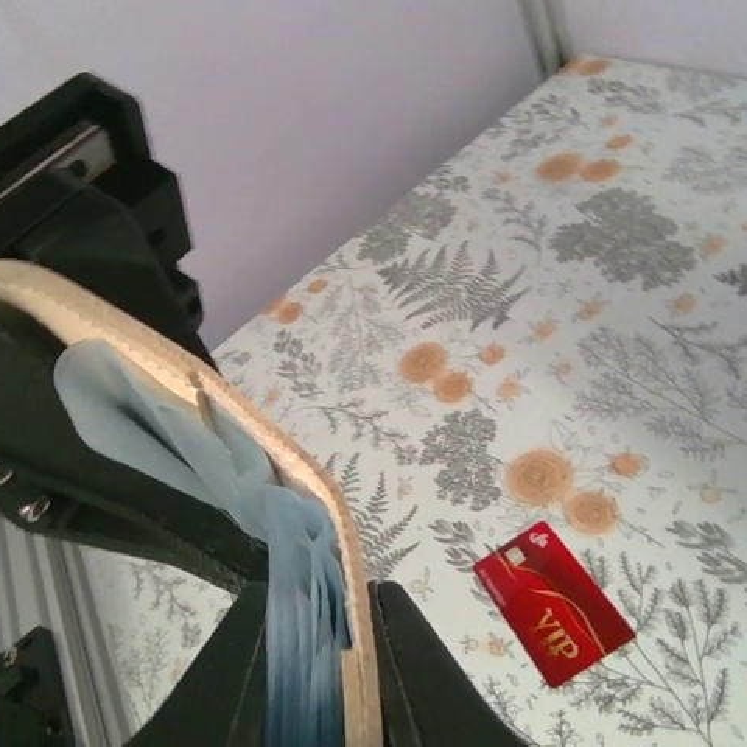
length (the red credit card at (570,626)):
8.1 centimeters.
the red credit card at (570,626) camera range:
36.8 centimeters.
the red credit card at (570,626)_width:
5.3 centimeters.
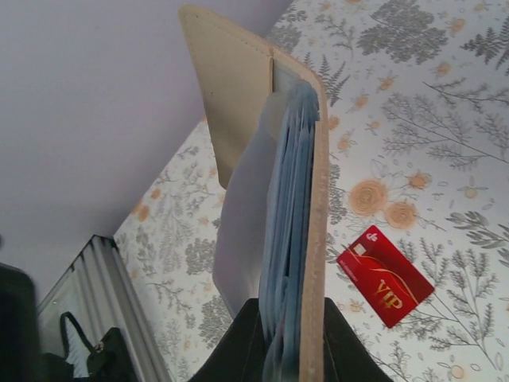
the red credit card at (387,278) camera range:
31.7 centimeters.
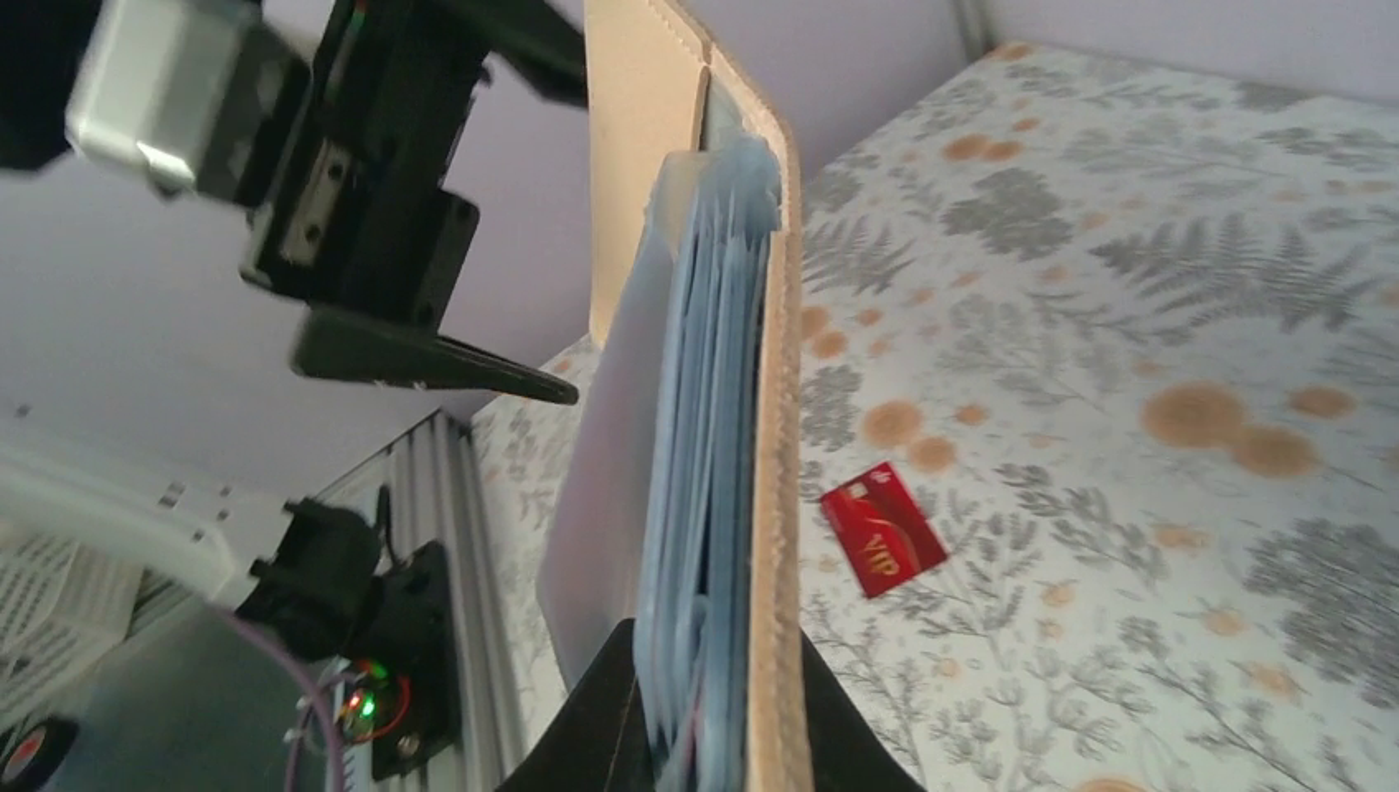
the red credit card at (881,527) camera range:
43.8 centimeters.
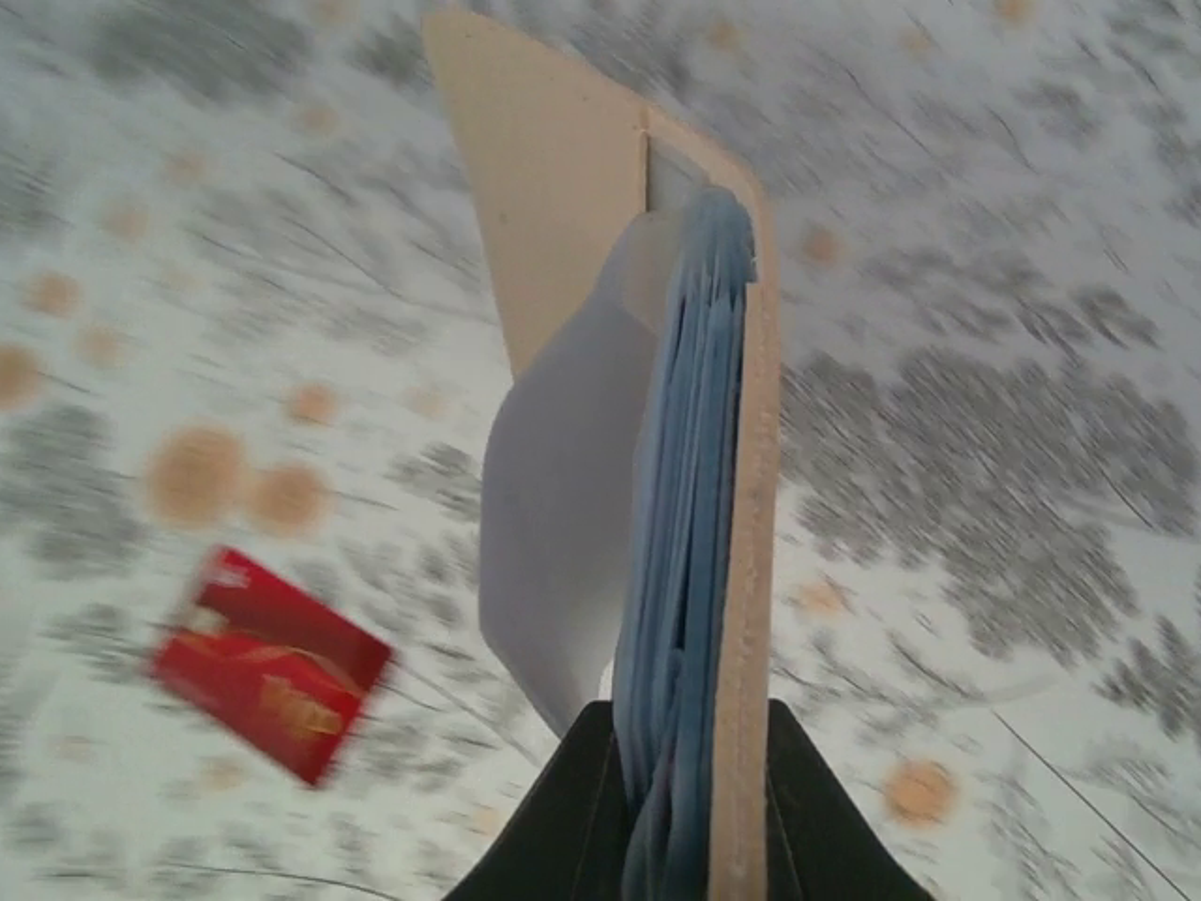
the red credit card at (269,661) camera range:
28.8 centimeters.
